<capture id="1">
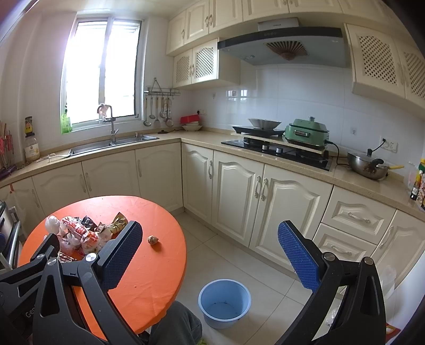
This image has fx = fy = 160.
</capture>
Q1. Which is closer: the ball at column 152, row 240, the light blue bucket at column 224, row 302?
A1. the ball

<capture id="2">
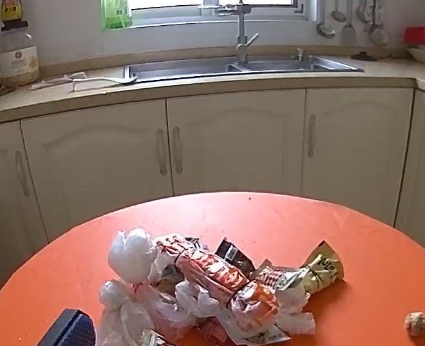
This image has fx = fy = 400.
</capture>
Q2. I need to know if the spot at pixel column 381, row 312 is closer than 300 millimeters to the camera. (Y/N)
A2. N

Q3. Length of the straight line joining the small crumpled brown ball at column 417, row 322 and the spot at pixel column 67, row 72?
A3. about 1475 millimeters

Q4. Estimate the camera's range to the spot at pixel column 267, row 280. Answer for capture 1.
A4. about 877 millimeters

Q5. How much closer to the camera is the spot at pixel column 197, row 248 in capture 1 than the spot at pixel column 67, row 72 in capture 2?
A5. 310 millimeters

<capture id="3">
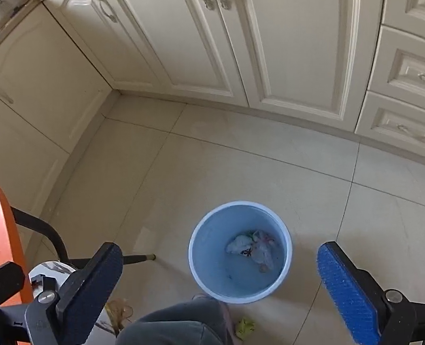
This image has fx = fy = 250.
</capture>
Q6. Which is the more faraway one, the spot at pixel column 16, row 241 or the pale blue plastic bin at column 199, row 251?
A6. the pale blue plastic bin at column 199, row 251

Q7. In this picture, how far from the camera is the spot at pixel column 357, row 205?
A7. about 719 millimeters

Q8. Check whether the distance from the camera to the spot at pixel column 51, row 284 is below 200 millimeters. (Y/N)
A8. N

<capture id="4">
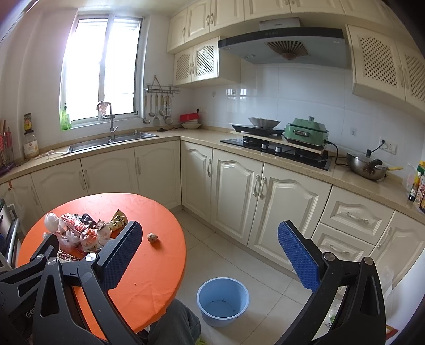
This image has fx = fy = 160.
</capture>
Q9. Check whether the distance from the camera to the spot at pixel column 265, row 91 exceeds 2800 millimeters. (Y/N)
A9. N

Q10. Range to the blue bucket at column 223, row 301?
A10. about 719 millimeters

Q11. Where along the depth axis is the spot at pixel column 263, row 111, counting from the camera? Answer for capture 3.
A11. about 922 millimeters

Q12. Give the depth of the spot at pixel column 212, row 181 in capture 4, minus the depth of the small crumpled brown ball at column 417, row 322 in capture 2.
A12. 830 millimeters

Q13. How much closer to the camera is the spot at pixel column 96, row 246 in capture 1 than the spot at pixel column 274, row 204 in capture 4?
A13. 575 millimeters

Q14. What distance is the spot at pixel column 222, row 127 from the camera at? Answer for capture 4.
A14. about 1655 millimeters

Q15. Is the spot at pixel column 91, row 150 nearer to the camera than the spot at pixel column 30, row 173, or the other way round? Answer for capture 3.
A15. the spot at pixel column 30, row 173

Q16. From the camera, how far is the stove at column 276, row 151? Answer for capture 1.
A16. about 913 millimeters

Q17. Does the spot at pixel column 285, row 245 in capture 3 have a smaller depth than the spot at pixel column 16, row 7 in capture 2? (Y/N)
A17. Y

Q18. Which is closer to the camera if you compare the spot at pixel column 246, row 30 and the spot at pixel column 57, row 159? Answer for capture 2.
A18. the spot at pixel column 57, row 159

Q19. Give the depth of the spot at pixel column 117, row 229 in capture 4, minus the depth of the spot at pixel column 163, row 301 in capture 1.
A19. 160 millimeters

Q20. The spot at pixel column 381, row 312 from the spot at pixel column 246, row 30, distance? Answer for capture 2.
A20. about 1395 millimeters

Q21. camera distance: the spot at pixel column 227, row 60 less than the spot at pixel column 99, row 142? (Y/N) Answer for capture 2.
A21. N

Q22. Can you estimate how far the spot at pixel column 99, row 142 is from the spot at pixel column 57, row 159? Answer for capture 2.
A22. about 144 millimeters

